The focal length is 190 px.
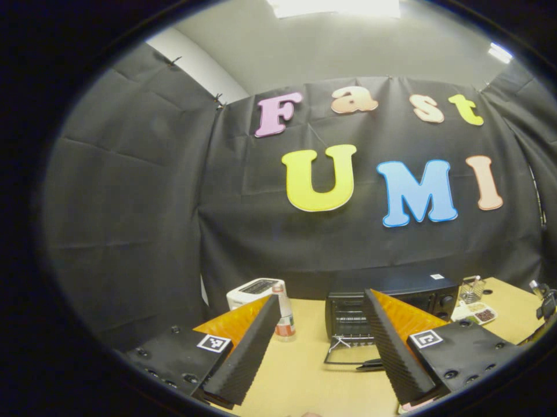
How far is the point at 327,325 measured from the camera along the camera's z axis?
398 millimetres

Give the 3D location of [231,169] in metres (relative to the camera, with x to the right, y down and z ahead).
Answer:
(-0.273, -0.243, 1.007)

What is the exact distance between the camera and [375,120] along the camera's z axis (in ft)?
2.452

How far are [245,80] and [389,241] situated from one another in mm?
3081

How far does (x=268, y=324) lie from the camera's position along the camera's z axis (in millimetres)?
110

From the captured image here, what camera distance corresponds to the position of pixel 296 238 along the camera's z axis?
2.598 feet

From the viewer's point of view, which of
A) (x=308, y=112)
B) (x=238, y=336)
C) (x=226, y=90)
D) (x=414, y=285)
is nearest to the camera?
(x=238, y=336)

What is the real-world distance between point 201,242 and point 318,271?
2.117 feet

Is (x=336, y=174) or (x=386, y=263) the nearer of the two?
(x=386, y=263)

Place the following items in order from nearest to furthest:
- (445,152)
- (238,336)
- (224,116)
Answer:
(238,336), (445,152), (224,116)

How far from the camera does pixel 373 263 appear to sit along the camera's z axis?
64.8 cm

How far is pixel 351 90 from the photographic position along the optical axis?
0.860 metres

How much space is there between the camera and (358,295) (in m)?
0.364

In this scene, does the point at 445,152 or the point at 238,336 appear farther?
the point at 445,152

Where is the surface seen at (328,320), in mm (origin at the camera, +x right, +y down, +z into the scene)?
(115, 339, 396)

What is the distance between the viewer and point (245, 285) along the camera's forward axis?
0.615 metres

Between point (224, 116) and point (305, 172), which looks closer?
point (305, 172)

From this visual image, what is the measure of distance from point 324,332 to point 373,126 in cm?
102.0

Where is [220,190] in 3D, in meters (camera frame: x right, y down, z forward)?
(-0.327, -0.110, 0.994)

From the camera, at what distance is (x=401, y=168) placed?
2.139 ft

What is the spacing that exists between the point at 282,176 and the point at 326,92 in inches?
27.83

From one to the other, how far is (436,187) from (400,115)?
478 millimetres

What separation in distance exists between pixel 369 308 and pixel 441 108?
1.214m
